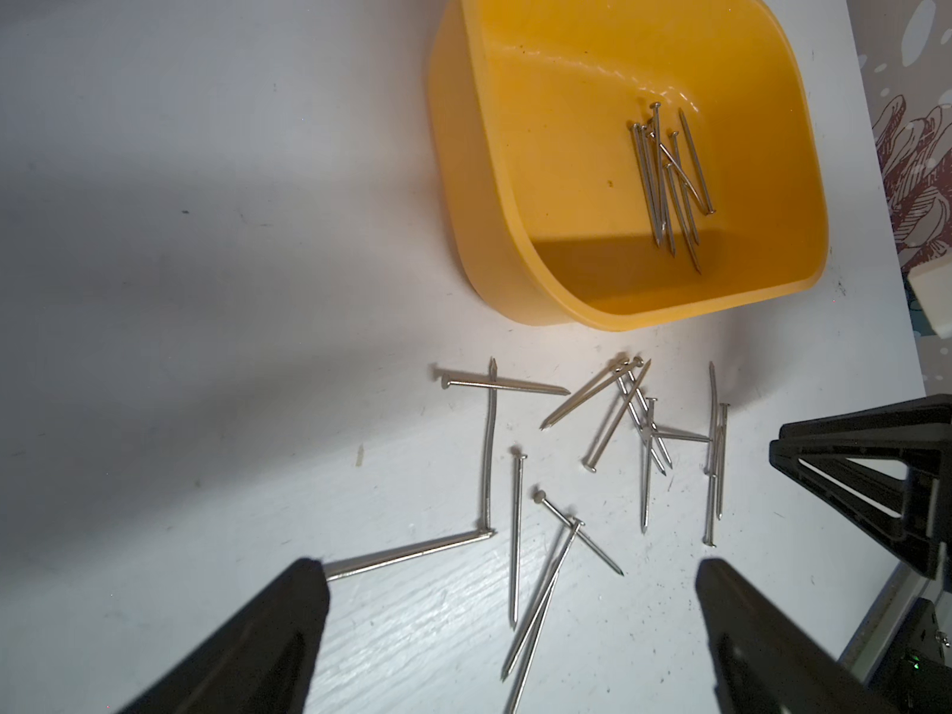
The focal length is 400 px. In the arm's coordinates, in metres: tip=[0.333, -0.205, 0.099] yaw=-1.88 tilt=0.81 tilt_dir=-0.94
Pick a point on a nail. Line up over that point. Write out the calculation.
Nail: at (539, 497)
Spot straight below the gripper: (406, 508)
Gap right in the picture ≈ 0.064 m
Gap up in the picture ≈ -0.001 m
Picture right, in the arm's axes = (cos(yaw), sin(yaw)) = (cos(-1.88), sin(-1.88)) = (-0.304, -0.953)
Picture up, in the arm's axes = (-sin(yaw), cos(yaw)) = (0.953, -0.304)
Move = gap right * picture right + gap up * picture up = 0.064 * (-0.304, -0.953) + (-0.001) * (0.953, -0.304) = (-0.020, -0.061) m
Target = tip + move = (0.333, -0.205) + (-0.020, -0.061) = (0.313, -0.266) m
Distance to move = sqrt((-0.020)^2 + (-0.061)^2) = 0.064 m
Lined up already (within 0.02 m)? 0.064 >= 0.02, so no
